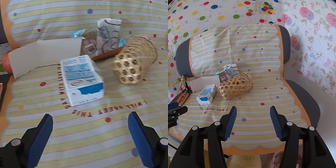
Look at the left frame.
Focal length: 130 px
Looking at the blue-and-white milk carton at (82, 80), how wide is it?
Options: 10.0 centimeters | 14.9 centimeters | 6.7 centimeters
Answer:
6.7 centimeters
Which has the lower depth value, the blue-and-white milk carton at (82, 80) or the striped cloth at (112, 142)?
Options: the blue-and-white milk carton | the striped cloth
Answer:
the striped cloth
Distance from camera: which is greater, the folded white paper at (45, 57) or the woven bamboo basket at (134, 63)?
Options: the woven bamboo basket | the folded white paper
Answer:
the folded white paper
